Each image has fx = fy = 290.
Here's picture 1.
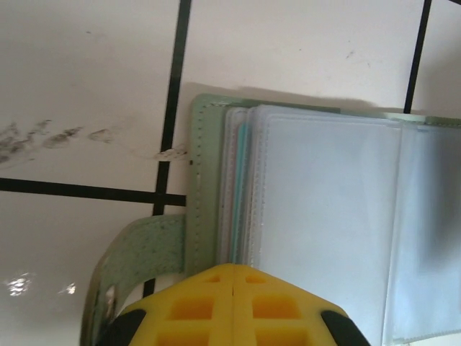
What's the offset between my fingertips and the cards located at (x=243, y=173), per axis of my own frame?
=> Right: 0.3 centimetres; up: 3.0 centimetres; forward: 1.8 centimetres.
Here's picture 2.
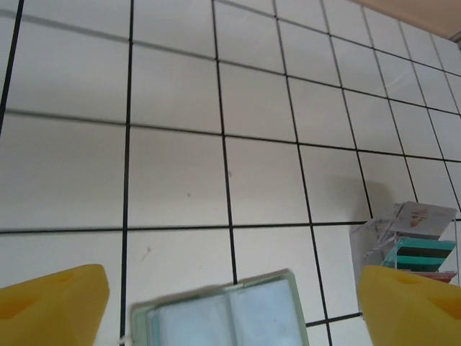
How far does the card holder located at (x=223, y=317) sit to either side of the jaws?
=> Left: 0.7 centimetres.
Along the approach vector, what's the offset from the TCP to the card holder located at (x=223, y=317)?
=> Approx. 9.8 centimetres.
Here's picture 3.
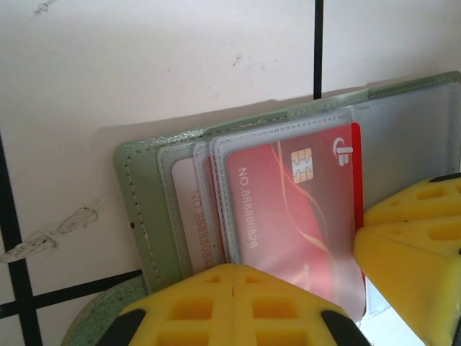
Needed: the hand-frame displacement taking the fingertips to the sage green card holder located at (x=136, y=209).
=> Left: 2.8 centimetres; up: 2.7 centimetres; back: 0.1 centimetres.
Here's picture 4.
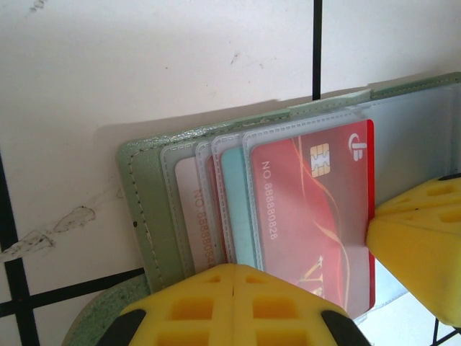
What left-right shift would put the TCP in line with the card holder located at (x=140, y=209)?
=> Left: 2.7 centimetres.
